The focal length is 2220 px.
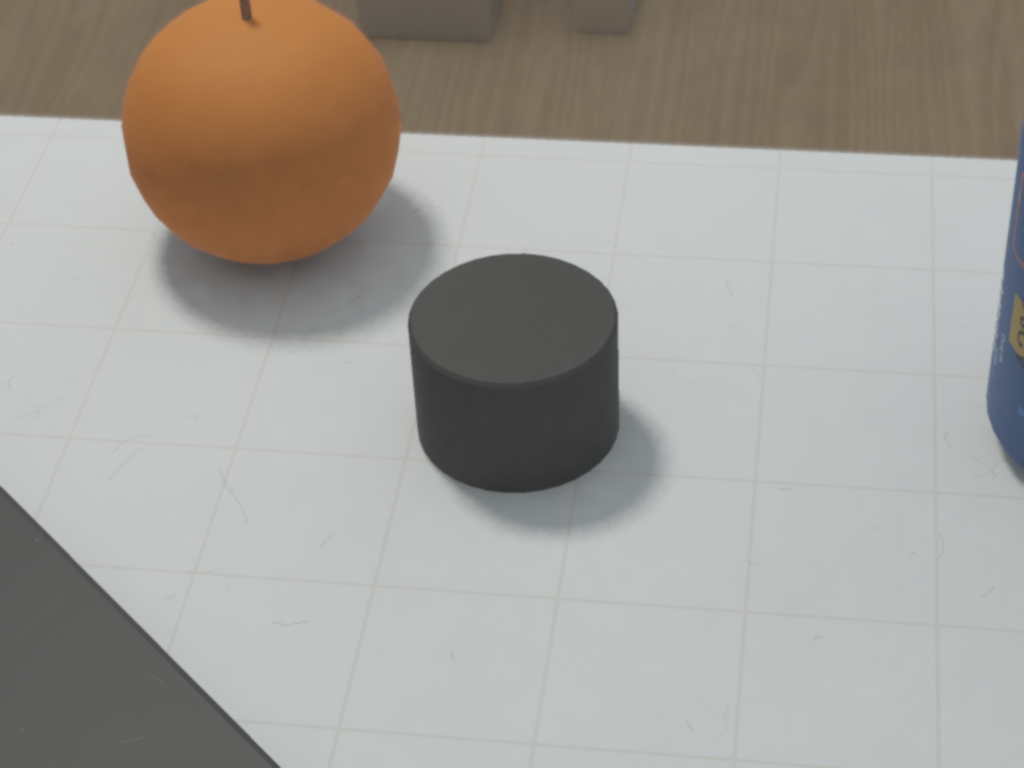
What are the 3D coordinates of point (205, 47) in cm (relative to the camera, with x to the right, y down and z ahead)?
(-7.0, -7.7, 50.8)

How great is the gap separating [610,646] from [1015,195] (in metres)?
0.122

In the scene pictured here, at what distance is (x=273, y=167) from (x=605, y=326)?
89 mm

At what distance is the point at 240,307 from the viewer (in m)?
0.532

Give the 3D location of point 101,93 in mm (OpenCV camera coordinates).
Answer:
(-373, -264, 2010)

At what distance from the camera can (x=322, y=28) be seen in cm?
51.6

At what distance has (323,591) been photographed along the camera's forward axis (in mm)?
460

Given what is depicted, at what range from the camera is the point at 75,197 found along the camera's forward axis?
568 millimetres

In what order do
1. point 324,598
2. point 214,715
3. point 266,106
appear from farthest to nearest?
point 266,106
point 324,598
point 214,715

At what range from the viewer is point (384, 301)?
20.91 inches

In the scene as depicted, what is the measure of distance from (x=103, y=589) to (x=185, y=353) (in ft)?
0.282

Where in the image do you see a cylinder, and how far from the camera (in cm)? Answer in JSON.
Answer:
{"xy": [515, 372], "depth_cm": 46.1}

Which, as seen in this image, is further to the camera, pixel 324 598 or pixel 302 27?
pixel 302 27

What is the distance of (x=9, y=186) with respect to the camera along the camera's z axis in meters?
0.573

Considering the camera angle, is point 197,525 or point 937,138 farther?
point 937,138

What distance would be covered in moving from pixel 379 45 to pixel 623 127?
26.4 centimetres

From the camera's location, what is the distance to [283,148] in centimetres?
50.3

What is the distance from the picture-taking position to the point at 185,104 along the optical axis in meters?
0.504
